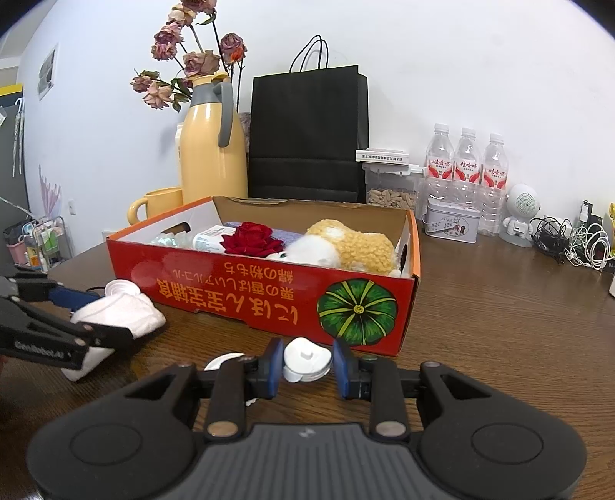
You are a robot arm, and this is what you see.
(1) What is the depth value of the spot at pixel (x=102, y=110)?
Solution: roughly 847 mm
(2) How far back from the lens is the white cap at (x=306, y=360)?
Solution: roughly 137 mm
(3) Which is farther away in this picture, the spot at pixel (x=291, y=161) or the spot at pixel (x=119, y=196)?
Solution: the spot at pixel (x=119, y=196)
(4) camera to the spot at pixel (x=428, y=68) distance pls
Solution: roughly 472 mm
